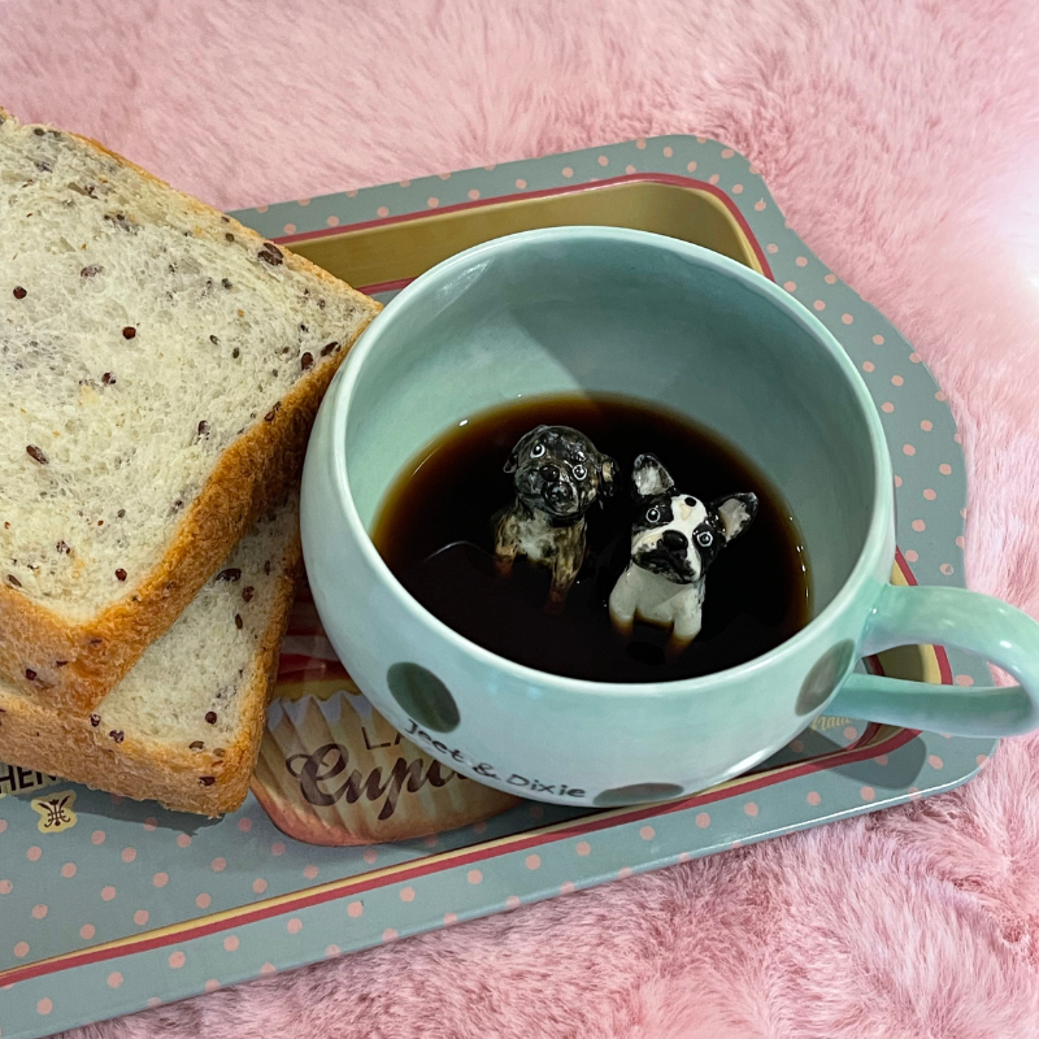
Question: The black coffee at (x=585, y=634) is how far from the camera in cm?
Answer: 28.9 cm

Question: please estimate depth for the brown pug figurine at (x=552, y=504)
(in cm)
Answer: 27.4 cm

Question: Estimate the distance between the camera and the black and white bulldog figurine at (x=672, y=553). (in cm)
Answer: 26.4 cm

Question: i need the depth for the surface at (x=496, y=79)
(in cm)
Answer: 43.0 cm

Question: Now find how far the surface at (x=321, y=220) is from the surface at (x=709, y=817). (in cm)
Answer: 15.7 cm

